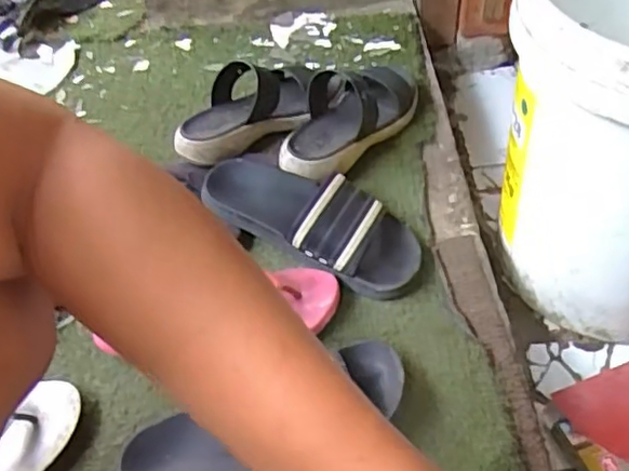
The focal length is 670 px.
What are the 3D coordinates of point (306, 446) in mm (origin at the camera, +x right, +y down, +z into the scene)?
(-3, 81, 257)

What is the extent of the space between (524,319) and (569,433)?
0.161 m

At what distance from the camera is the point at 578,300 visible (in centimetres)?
72.5

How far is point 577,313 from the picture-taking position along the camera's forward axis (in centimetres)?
74.0

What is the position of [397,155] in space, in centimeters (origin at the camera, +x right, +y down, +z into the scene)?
(10.6, -10.3, 85.9)

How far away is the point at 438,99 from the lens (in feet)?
3.031

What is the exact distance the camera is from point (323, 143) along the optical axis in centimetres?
82.3

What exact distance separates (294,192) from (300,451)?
54.2cm

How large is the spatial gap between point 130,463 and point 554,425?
0.408 m

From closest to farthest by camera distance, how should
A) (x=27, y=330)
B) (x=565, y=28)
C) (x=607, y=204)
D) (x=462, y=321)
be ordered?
(x=27, y=330) → (x=565, y=28) → (x=607, y=204) → (x=462, y=321)

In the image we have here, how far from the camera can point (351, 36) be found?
1.060m

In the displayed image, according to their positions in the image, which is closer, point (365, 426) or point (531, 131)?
point (365, 426)

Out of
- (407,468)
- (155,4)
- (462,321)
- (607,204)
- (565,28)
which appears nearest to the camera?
(407,468)

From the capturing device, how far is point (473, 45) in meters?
1.115

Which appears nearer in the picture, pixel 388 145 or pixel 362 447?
pixel 362 447

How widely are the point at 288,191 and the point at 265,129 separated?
0.135 metres

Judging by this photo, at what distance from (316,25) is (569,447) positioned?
29.94 inches

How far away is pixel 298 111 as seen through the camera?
0.911 meters

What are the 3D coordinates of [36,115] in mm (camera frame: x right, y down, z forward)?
(-116, -50, 280)

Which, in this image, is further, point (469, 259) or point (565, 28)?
point (469, 259)

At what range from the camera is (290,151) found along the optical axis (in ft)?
2.661

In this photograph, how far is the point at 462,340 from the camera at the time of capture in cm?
66.1

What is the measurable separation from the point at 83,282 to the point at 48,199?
37 millimetres
